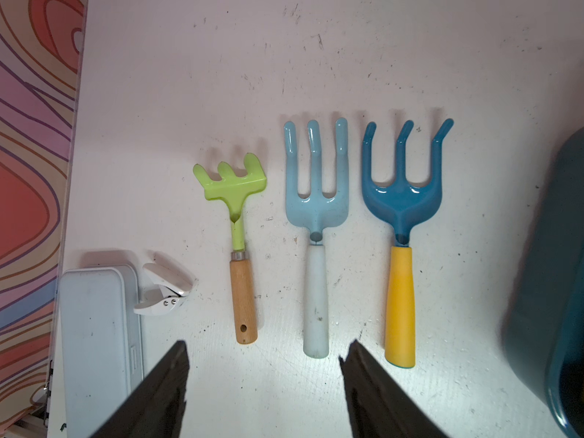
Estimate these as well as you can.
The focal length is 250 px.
need to line the fingers up with the blue fork at (316, 213), which way, left or right?
right
How far is the blue fork at (316, 213) in front of your fingers, counting only the direction they point in centimeters? A rough figure will do. Just the number.
16
